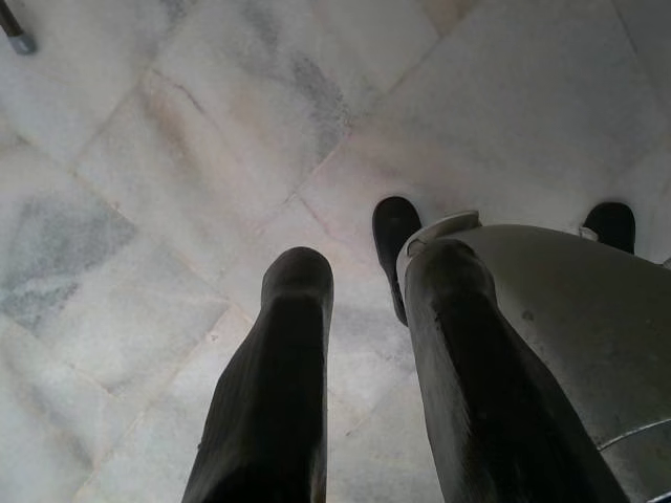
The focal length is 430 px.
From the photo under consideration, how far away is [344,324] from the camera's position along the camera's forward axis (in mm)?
594

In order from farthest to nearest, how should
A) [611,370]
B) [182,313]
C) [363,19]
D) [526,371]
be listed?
[182,313] → [363,19] → [611,370] → [526,371]

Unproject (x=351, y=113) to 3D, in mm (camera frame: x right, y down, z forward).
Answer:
(16, -173, 552)

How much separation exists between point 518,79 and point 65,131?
1.900ft

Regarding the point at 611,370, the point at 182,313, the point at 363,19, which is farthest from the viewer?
the point at 182,313

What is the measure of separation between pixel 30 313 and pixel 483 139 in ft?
2.17

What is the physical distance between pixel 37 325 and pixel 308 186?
1.440 ft

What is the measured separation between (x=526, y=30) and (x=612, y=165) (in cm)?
19.4

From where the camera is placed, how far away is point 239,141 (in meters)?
0.56

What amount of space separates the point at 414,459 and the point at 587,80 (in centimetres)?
54.2

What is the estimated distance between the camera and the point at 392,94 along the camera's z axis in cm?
54.5

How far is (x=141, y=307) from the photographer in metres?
0.61

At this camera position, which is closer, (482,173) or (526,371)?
(526,371)

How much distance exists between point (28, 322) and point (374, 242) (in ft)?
1.66

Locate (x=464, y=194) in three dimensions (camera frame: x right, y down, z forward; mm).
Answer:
(160, -72, 557)

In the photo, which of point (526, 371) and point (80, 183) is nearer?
point (526, 371)

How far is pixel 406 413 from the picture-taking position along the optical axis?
607mm

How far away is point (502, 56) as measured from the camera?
1.735ft

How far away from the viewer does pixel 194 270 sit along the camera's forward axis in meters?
0.60

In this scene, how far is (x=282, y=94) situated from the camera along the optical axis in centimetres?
55.3

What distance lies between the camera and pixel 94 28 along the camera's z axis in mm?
549

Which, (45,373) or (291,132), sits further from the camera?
(45,373)

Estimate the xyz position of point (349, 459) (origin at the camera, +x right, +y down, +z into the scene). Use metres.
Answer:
(0.015, 0.297, 0.623)
